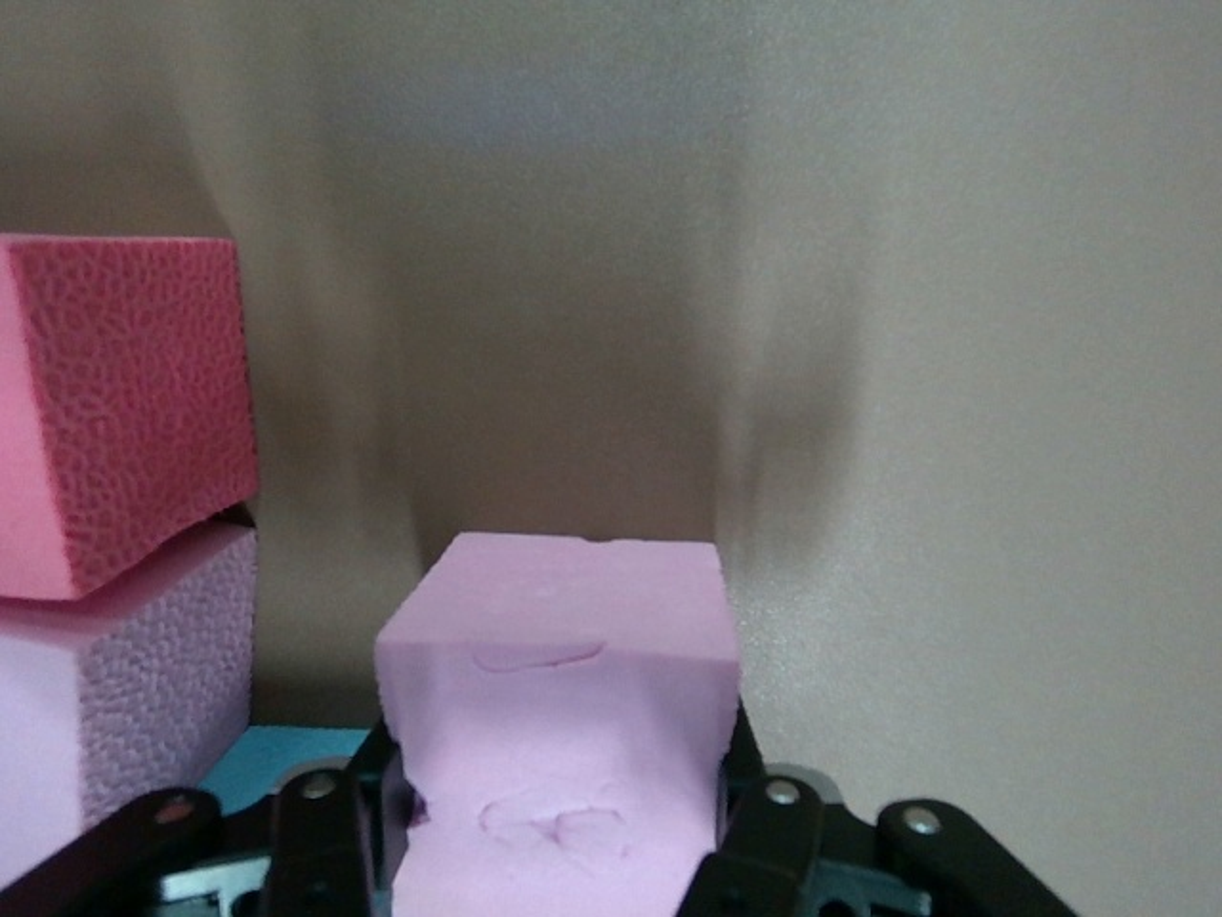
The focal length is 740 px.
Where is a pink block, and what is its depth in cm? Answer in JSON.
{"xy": [125, 392], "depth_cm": 13.2}
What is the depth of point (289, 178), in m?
0.160
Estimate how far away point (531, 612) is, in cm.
13.6
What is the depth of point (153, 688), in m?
0.149
